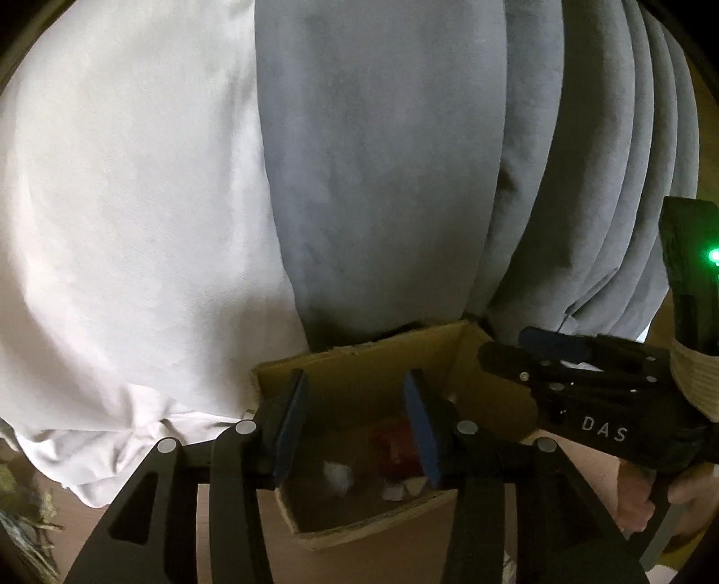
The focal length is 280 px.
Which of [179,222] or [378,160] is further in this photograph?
[378,160]

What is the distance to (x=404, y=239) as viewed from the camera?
19.5cm

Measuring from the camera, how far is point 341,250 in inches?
8.61

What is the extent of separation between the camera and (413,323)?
25.9 cm

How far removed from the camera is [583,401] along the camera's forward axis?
6.8 cm

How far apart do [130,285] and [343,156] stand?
0.504ft

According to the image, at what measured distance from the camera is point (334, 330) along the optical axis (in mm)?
274

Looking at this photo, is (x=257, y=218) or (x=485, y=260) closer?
(x=257, y=218)

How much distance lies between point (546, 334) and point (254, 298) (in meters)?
0.199

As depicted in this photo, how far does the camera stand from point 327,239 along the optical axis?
216mm

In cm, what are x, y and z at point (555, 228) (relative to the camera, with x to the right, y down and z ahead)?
(18.8, -7.2, 20.4)

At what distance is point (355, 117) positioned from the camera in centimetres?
14.7

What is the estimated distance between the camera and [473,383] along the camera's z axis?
0.294m

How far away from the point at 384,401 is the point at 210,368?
203mm

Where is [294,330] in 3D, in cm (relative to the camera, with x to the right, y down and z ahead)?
(-5.2, 2.2, 22.6)

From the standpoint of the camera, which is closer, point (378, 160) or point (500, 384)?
point (378, 160)

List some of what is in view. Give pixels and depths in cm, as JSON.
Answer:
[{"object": "open cardboard box", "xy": [359, 359], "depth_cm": 25.3}, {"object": "red wrapper", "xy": [393, 447], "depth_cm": 28.0}, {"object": "pale pink sheet", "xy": [126, 215], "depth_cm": 9.0}]

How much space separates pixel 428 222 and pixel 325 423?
9.40 inches
